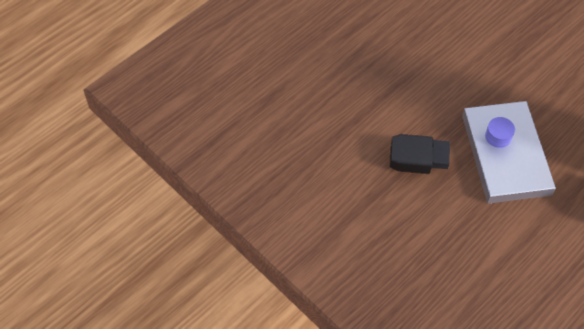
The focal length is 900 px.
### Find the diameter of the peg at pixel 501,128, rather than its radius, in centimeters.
2.0cm

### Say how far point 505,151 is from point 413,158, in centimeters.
7.0cm

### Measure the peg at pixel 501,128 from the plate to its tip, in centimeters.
1.2cm

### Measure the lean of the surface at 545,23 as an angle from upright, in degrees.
90°

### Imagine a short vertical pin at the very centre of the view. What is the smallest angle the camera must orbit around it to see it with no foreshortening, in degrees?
59°

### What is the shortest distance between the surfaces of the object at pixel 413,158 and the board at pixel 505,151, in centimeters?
1.9cm

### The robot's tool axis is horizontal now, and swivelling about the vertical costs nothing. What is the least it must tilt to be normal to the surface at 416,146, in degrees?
90°

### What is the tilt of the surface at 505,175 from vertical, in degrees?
90°

